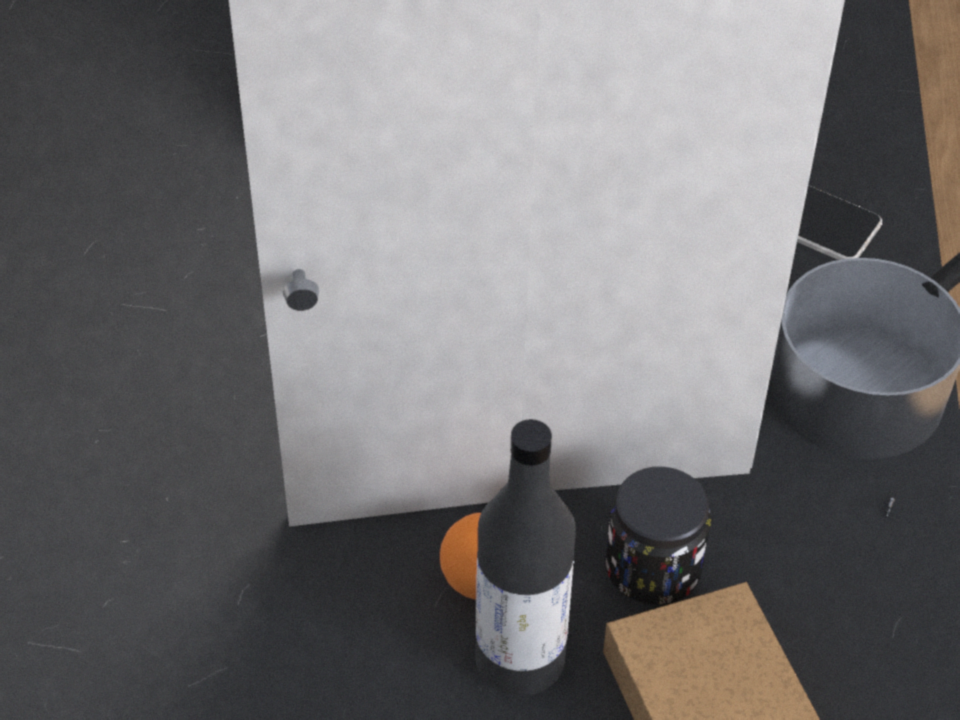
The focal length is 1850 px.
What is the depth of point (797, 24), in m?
1.302
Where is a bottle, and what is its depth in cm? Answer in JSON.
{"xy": [524, 572], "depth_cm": 140.6}
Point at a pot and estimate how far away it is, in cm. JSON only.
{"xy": [868, 350], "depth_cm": 179.4}
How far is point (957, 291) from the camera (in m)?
2.981
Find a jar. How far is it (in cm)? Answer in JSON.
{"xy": [658, 535], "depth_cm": 153.3}
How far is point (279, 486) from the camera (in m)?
1.684
